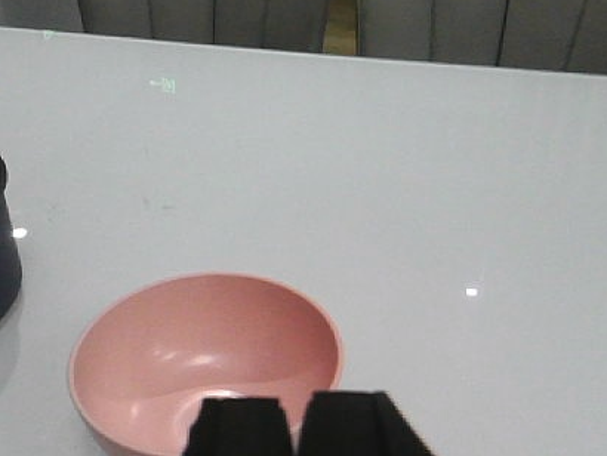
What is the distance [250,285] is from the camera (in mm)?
409

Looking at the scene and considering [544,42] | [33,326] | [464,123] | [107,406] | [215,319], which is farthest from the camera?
[544,42]

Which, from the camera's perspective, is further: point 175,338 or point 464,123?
point 464,123

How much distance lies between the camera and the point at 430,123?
730mm

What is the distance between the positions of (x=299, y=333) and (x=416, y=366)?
0.08 m

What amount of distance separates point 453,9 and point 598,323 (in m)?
0.87

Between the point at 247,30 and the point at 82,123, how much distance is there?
700mm

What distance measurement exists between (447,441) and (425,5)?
963 millimetres

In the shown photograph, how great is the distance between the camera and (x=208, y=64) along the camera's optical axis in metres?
0.87

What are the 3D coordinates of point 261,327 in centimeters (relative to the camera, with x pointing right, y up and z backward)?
(-2.4, -5.7, -41.1)

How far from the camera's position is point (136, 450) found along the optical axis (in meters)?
0.31

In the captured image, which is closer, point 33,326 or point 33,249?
point 33,326

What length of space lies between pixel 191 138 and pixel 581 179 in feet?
1.15

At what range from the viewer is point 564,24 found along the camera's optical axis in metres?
1.18

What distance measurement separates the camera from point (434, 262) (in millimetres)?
526

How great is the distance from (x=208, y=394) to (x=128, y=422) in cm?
4.6

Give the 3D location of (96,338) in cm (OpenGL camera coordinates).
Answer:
(-10.5, -5.6, -36.7)

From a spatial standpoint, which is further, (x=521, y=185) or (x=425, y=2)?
(x=425, y=2)

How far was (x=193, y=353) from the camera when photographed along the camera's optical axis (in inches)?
16.08

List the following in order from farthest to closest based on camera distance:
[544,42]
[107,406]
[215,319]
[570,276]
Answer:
[544,42] → [570,276] → [215,319] → [107,406]

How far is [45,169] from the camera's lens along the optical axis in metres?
0.64

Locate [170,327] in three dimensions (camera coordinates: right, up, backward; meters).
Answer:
(-0.074, -0.056, -0.403)

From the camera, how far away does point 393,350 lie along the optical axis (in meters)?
0.45
